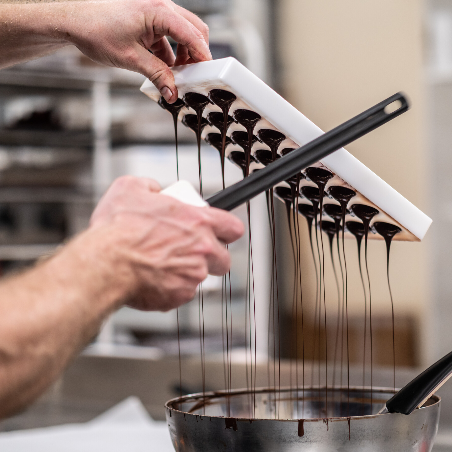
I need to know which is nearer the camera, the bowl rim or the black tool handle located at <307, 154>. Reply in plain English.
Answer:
Between the black tool handle located at <307, 154> and the bowl rim, the nearer to the camera turns out to be the black tool handle.
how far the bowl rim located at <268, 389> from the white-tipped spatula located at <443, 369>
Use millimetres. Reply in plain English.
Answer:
From the bowl rim located at <268, 389> to the white-tipped spatula located at <443, 369> it is 215 mm.
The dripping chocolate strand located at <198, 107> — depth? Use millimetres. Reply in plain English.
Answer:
The scene depth at the dripping chocolate strand located at <198, 107> is 1036 mm.
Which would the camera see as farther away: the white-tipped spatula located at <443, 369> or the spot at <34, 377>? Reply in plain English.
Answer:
Between the white-tipped spatula located at <443, 369> and the spot at <34, 377>, the object deeper in the scene is the white-tipped spatula located at <443, 369>.
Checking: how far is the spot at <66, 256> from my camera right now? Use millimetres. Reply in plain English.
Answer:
The spot at <66, 256> lies at roughly 882 mm from the camera.
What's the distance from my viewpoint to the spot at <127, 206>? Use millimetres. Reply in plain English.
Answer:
In camera coordinates, the spot at <127, 206> has a depth of 920 mm.
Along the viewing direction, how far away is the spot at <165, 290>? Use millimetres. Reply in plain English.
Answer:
Looking through the camera, the spot at <165, 290> is about 901 mm away.
